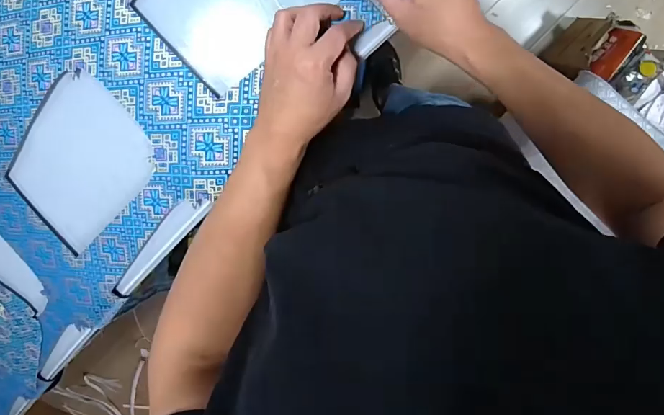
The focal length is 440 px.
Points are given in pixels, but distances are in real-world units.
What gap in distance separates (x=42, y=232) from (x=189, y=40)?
347mm

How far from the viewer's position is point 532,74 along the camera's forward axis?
13.93 inches

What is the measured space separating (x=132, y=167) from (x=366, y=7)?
329 mm

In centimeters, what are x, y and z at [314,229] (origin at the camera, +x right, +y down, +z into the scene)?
(-1.4, 1.7, 33.8)

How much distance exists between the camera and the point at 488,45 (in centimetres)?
35.8

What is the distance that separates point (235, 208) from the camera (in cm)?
39.7

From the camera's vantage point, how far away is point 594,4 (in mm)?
1235

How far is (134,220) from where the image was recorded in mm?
519

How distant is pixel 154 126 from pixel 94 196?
133mm

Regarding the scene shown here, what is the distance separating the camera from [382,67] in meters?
1.241

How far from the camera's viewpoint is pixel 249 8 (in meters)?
0.438

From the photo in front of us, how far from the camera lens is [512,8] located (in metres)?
1.285

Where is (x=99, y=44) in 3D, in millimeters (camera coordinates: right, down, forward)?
(-274, -178, 439)

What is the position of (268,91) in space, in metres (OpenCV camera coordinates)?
(-0.064, -0.113, 0.425)

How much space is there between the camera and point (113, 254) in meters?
0.538
